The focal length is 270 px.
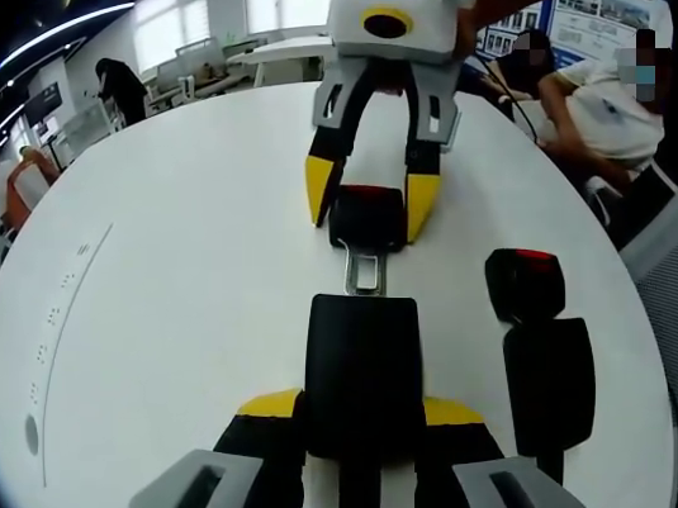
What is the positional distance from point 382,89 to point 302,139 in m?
0.13

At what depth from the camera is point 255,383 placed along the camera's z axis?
12.6 centimetres

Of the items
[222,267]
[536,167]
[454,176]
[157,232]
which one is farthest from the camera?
[536,167]

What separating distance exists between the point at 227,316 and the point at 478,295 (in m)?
0.16

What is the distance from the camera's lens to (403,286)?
0.16 m

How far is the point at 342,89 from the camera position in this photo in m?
0.17

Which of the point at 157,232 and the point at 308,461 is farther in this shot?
the point at 157,232

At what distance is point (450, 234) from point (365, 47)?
15.0cm

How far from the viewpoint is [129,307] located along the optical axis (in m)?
0.16

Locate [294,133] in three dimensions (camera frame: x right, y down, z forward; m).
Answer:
(-0.057, -0.153, 0.315)

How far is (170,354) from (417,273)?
0.551ft

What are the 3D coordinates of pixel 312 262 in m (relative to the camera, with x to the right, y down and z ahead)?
(-0.018, 0.006, 0.178)

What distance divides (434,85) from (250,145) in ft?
0.76

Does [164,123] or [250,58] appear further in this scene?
[250,58]

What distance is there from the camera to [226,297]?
162 millimetres

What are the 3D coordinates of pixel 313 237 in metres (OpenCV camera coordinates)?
(-0.018, -0.012, 0.193)

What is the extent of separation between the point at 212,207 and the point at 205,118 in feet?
1.01

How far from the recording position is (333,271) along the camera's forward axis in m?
0.17

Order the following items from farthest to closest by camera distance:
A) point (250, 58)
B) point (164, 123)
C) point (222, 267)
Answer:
point (250, 58)
point (164, 123)
point (222, 267)

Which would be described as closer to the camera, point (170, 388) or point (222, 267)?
point (170, 388)

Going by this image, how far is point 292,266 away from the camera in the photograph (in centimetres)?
17.7

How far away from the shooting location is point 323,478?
9.3cm

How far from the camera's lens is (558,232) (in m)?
0.20
